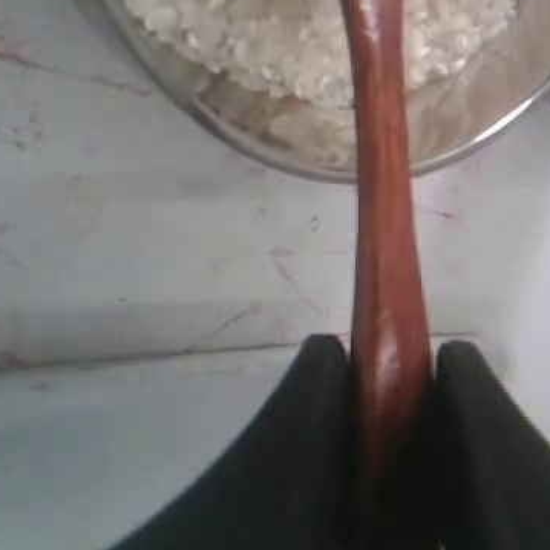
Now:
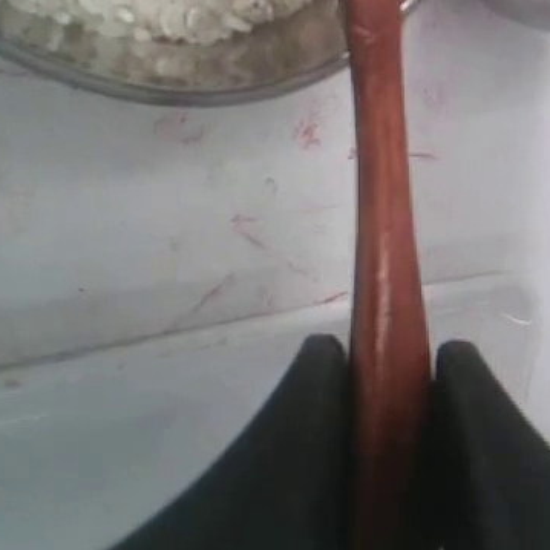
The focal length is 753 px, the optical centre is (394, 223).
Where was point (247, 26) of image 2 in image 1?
hidden
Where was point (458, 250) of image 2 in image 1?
[457, 309]
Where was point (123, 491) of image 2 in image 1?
[110, 499]
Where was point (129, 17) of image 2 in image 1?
[269, 74]
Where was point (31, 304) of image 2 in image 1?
[74, 307]
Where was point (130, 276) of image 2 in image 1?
[169, 293]
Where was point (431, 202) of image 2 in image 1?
[445, 261]
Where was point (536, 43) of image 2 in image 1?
out of view
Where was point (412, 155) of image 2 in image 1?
[440, 215]
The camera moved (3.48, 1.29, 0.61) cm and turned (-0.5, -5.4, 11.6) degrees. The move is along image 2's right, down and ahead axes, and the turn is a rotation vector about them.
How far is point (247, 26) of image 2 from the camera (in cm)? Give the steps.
Match in image 1: hidden, so can't triangulate
Estimated depth ≈ 15.7 cm
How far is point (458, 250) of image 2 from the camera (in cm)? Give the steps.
Match in image 1: (457, 309)
Lens distortion: small
Corrected for the turn = (457, 309) rotated by (0.5, 5.4, -11.6) degrees = (544, 282)
Disparity in x = 544 - 458 = 86 px
Pixels from centre = 544 - 394 = 150 px
Depth = (focal length × move right - pixels from centre × move ahead) / disparity = (753 × 3.48 - 150 × 0.61) / 86 = (2620.44 - 91.5) / 86 = 2528.94 / 86 = 29.4 cm
